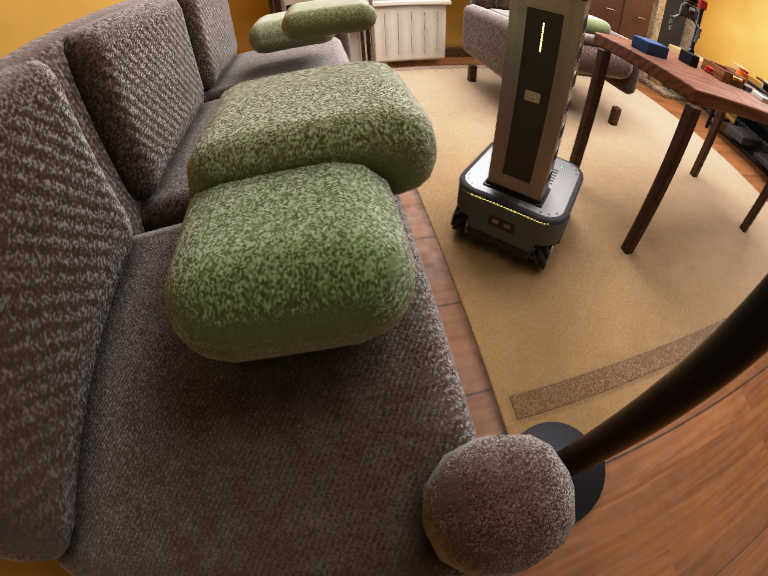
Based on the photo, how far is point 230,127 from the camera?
500 millimetres

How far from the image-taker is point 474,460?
0.346m

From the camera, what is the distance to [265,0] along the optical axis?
2.331 metres

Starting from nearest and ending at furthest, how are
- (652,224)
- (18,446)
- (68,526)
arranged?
1. (18,446)
2. (68,526)
3. (652,224)

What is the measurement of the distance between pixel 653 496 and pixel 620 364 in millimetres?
450

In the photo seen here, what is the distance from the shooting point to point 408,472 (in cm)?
43.0

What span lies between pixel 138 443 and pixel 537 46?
123.1 centimetres

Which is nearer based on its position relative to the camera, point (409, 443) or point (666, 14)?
point (409, 443)

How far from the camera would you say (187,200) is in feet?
2.786

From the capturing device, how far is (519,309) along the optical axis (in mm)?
1174

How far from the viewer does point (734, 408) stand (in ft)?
2.810

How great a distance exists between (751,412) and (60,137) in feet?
7.078

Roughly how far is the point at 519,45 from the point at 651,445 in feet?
4.068

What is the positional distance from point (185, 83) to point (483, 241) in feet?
4.072

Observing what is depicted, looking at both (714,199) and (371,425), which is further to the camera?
(714,199)

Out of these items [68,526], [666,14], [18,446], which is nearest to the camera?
[18,446]

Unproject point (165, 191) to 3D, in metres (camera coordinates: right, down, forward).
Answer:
(-0.606, -0.268, 0.864)

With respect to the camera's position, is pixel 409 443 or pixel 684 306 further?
pixel 684 306

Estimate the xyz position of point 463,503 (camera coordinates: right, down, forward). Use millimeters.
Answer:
(79, 213, 312)

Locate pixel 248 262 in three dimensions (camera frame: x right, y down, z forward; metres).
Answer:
(-0.153, -0.029, 0.392)

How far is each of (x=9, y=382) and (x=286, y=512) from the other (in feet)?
1.388

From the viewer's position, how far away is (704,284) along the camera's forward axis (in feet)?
3.901

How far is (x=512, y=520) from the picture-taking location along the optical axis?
28.7 cm
